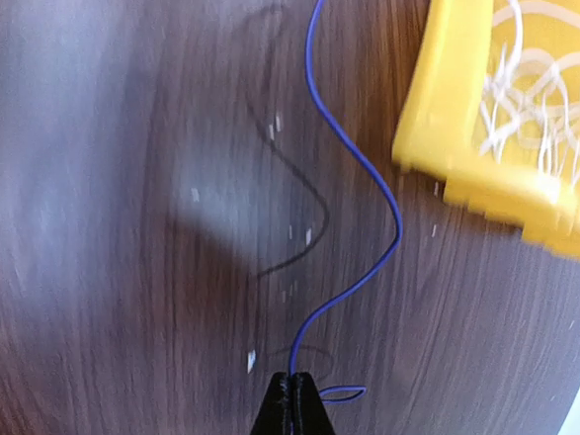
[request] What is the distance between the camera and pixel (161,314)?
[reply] 12.5 centimetres
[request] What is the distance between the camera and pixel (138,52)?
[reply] 10.9 centimetres
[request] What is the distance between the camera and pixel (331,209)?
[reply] 14.4 centimetres
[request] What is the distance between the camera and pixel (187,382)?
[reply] 13.2 centimetres
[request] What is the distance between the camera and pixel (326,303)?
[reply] 15.0 centimetres
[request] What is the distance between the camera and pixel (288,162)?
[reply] 13.5 centimetres
